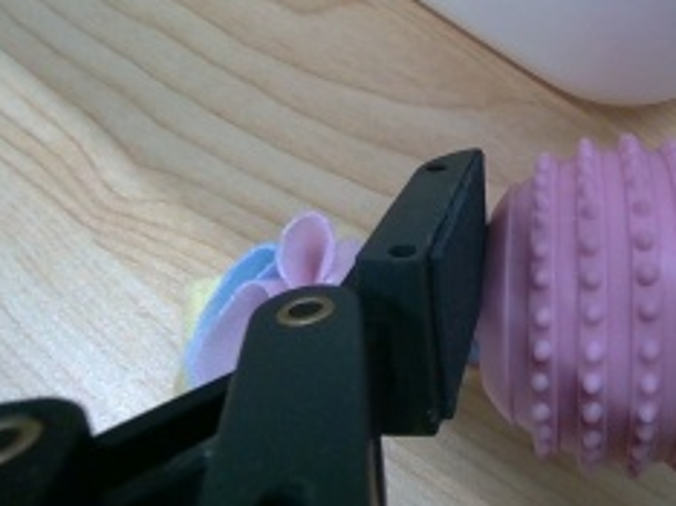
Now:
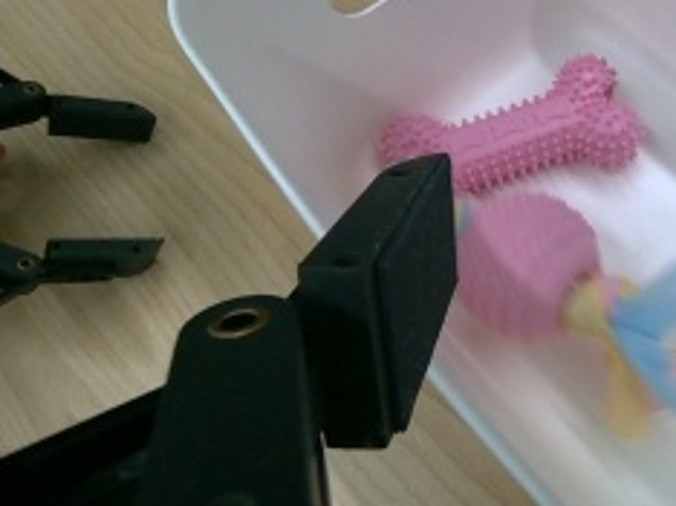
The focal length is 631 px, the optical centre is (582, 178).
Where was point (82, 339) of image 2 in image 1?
out of view
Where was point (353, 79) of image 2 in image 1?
out of view
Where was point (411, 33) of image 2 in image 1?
out of view
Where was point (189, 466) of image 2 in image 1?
on the gripper
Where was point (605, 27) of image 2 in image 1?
out of view
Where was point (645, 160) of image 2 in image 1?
out of view
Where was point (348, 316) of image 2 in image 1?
on the gripper
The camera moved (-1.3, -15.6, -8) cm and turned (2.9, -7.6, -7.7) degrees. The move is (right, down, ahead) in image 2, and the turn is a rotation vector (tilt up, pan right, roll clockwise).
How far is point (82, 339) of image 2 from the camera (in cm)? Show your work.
Match in image 1: out of view, so can't triangulate
Depth ≈ 27.5 cm
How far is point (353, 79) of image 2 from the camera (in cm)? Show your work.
Match in image 1: out of view, so can't triangulate
Depth ≈ 25.7 cm
